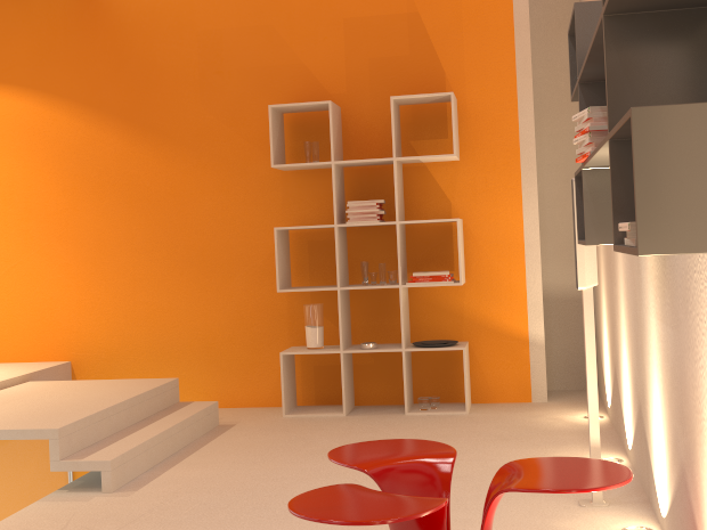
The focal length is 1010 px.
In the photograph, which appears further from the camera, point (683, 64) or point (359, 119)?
point (359, 119)

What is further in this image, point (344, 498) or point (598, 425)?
point (598, 425)

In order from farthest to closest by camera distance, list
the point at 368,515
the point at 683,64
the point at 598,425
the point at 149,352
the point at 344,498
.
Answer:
the point at 149,352, the point at 598,425, the point at 344,498, the point at 368,515, the point at 683,64

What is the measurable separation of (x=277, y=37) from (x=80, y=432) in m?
3.13

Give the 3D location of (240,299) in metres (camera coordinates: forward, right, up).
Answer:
(6.92, -0.78, -0.23)

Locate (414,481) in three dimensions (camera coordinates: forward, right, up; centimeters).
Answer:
(300, 18, -64)

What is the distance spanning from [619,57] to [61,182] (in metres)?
5.55

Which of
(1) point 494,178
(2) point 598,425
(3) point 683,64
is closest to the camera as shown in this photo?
(3) point 683,64

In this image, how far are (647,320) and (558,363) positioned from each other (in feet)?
10.7

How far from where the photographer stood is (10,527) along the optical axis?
4.16 metres

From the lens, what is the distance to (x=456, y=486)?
4510 mm

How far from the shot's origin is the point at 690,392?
2911 mm

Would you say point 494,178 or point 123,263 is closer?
point 494,178

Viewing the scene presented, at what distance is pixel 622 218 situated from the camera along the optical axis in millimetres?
2252

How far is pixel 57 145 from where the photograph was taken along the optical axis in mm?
7108

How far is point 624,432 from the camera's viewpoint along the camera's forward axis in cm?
507

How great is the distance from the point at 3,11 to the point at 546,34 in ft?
12.6

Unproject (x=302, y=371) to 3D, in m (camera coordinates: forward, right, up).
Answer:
(6.86, -0.34, -0.72)

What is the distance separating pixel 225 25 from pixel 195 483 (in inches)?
134

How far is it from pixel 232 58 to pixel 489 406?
9.52 ft

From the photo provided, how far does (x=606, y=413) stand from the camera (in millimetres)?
6119

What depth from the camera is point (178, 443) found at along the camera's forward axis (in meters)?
5.57

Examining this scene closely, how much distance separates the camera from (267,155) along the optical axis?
6.86 m
